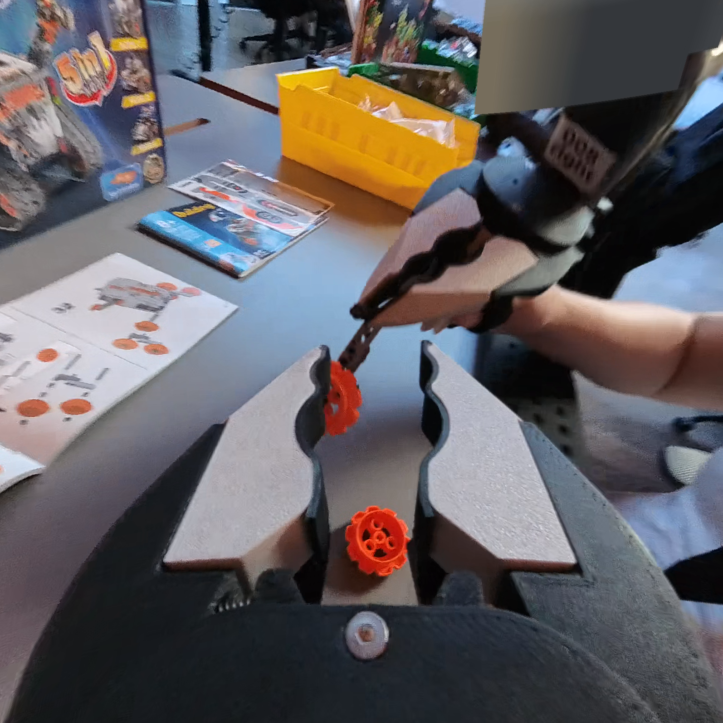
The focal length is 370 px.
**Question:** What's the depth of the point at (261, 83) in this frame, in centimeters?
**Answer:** 91.3

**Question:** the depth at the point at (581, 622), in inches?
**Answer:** 2.0

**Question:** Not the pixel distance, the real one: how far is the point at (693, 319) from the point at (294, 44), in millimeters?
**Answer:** 5936

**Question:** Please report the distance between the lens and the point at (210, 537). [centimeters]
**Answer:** 6.6

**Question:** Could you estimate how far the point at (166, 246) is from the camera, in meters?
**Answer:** 0.382

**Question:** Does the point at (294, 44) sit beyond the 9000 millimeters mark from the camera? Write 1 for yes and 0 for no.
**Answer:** 0

